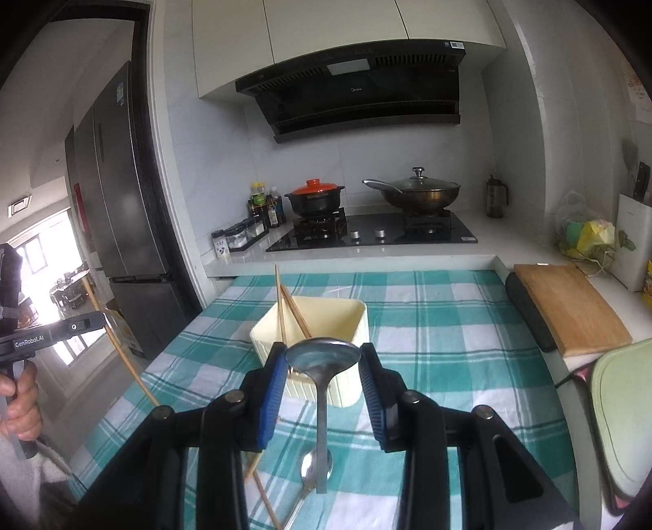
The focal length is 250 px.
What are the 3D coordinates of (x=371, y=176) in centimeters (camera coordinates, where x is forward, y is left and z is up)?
(114.2, -24.7, 51.9)

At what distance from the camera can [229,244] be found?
3.230 ft

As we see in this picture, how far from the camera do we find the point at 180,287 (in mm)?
945

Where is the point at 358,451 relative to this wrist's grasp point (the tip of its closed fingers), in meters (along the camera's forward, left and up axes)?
(0.159, -0.050, -0.198)

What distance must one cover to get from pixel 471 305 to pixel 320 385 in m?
0.531

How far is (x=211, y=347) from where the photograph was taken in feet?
1.811

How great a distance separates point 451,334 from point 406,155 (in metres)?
0.937

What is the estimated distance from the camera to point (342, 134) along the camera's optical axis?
1.079 metres

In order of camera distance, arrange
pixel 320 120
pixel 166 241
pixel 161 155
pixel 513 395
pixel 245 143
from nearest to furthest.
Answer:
pixel 513 395
pixel 161 155
pixel 166 241
pixel 320 120
pixel 245 143

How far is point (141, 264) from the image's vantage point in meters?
0.996

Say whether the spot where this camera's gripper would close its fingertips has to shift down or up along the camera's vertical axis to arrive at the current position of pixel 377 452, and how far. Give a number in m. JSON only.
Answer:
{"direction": "down", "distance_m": 0.197}

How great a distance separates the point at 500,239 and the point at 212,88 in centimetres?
126.9

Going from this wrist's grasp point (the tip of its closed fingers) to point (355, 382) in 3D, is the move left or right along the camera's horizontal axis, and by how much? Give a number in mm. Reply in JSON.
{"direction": "right", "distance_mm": 49}

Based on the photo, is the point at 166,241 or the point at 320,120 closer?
the point at 166,241

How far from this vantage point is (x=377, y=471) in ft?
0.833

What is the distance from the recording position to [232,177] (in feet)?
3.555

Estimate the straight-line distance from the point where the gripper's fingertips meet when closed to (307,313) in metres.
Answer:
0.320

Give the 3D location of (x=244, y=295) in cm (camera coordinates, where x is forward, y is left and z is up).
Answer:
(76.8, 24.4, -4.2)

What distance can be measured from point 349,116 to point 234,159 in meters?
0.594

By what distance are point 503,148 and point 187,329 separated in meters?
1.391

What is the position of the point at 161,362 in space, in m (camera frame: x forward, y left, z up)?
(0.512, 0.403, -0.201)

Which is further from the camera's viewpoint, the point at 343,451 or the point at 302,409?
the point at 302,409

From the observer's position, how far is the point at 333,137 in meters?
1.096

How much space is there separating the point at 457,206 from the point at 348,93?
73.8cm

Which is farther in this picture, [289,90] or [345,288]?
[289,90]

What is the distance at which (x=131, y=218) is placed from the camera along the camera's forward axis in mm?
875

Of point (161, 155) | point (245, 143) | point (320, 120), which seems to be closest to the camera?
point (161, 155)
